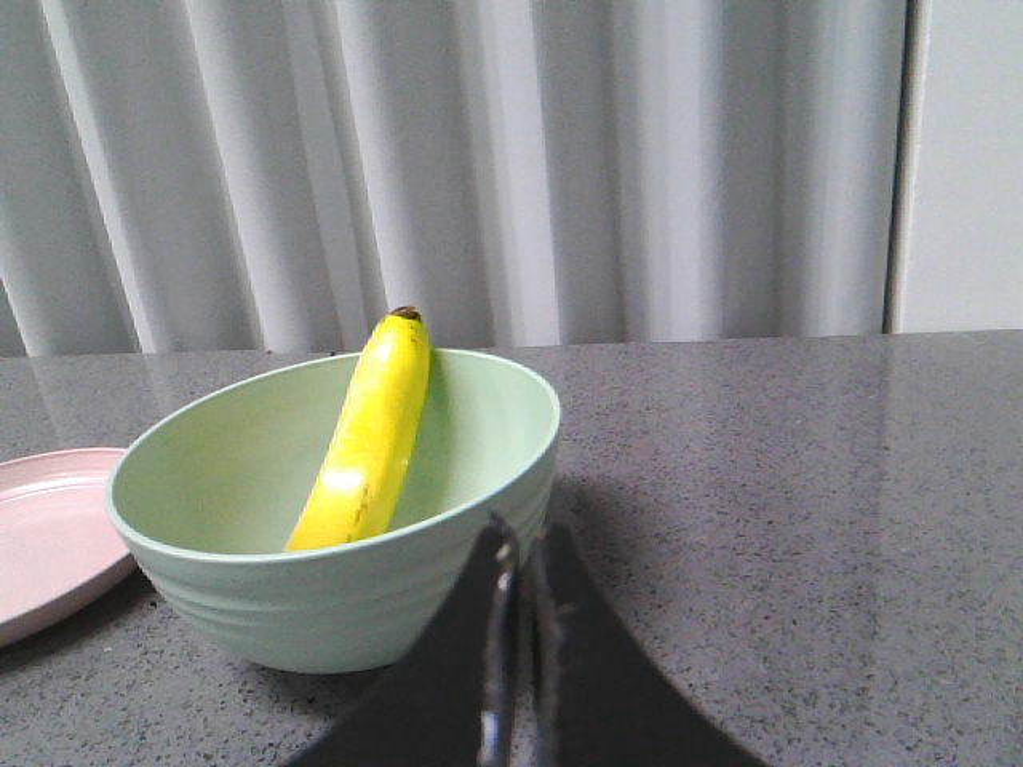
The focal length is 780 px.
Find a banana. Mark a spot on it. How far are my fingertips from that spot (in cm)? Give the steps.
Where the fingertips would meet: at (522, 579), depth ≈ 11.7 cm
Banana: at (370, 440), depth ≈ 38.8 cm
Forward = object depth - fingertip depth = 38.8 - 11.7 = 27.1 cm
Right of the fingertips ≈ -7.4 cm
Down from the fingertips ≈ 0.5 cm
Straight-line distance = √(forward² + right² + down²) = √(27.1² + (-7.4)² + 0.5²) = 28.1 cm
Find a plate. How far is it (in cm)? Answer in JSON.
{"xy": [40, 537], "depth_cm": 47.3}
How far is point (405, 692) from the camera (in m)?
0.07
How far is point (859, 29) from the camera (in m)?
0.58
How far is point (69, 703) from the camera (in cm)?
34.6
